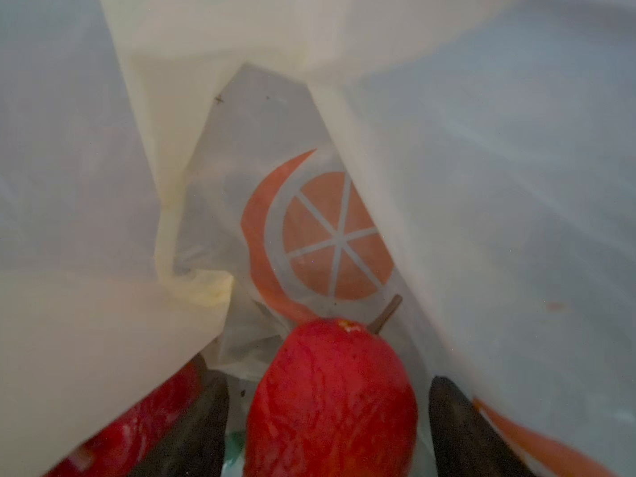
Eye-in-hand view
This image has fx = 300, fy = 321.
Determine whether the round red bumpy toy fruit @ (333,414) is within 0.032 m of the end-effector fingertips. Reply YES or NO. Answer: YES
